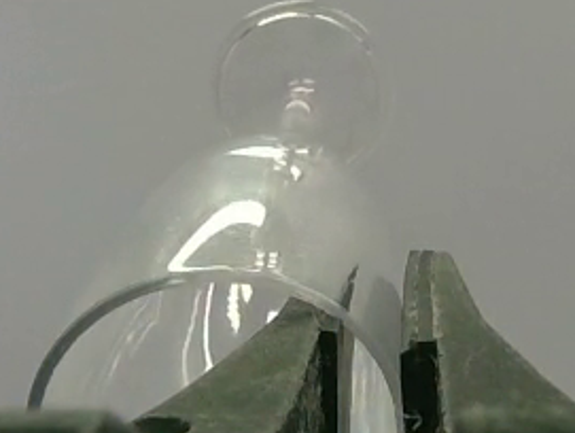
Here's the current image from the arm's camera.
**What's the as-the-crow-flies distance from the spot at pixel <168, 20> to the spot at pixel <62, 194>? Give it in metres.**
0.171

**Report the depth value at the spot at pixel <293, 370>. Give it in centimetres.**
9.3

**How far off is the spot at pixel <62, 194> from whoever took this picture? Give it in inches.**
29.0

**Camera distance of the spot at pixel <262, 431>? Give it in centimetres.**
7.4

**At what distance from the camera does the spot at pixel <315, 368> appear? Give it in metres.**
0.094

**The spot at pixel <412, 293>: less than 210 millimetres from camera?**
yep

